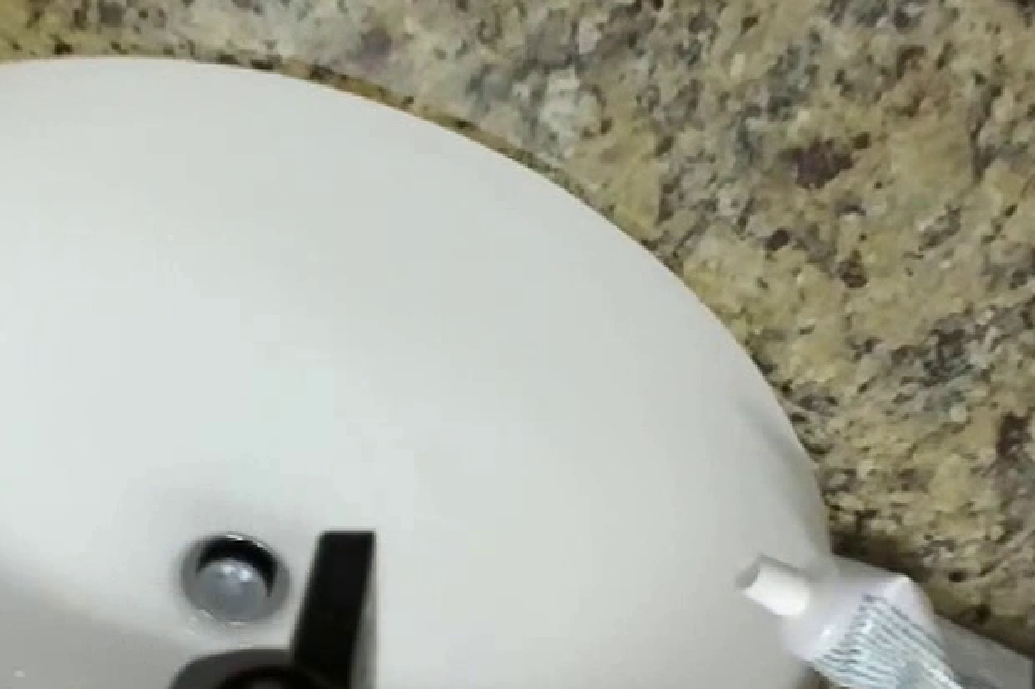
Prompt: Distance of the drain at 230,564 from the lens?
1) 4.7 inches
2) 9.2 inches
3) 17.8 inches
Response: 3

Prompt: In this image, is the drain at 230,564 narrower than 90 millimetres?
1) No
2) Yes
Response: 2

